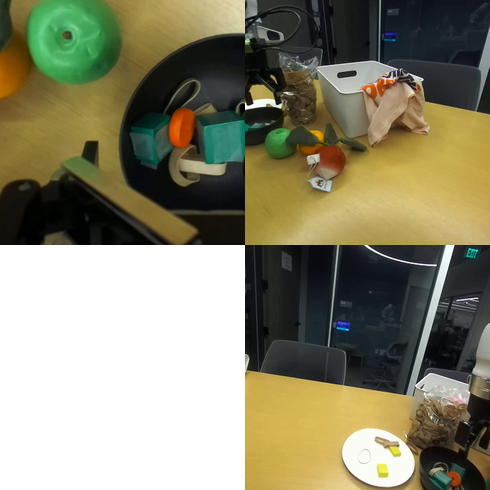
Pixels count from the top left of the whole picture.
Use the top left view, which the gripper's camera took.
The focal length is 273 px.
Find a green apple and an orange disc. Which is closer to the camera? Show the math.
Green apple: at (74, 36), depth ~ 19.7 cm
Orange disc: at (181, 128), depth ~ 24.5 cm
Comparison: 19.7 < 24.5
Answer: green apple
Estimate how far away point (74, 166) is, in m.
0.109
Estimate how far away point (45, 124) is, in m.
0.285
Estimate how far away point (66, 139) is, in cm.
28.7
